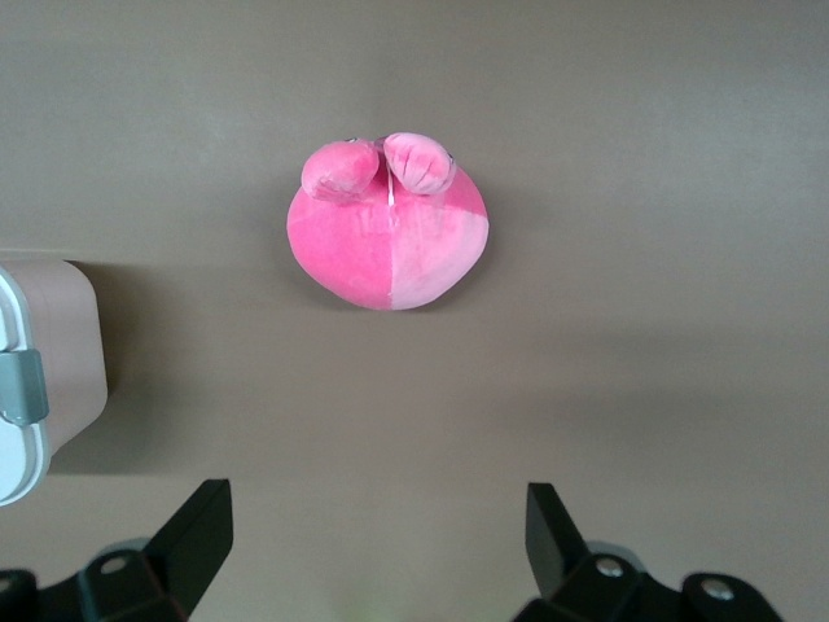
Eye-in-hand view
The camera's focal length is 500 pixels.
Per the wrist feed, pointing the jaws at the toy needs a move up.
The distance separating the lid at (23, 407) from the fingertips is 42cm.
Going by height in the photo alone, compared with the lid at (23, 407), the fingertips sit lower.
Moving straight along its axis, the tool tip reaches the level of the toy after 25cm.
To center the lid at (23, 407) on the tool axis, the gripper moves 32cm to the left and 5cm down.
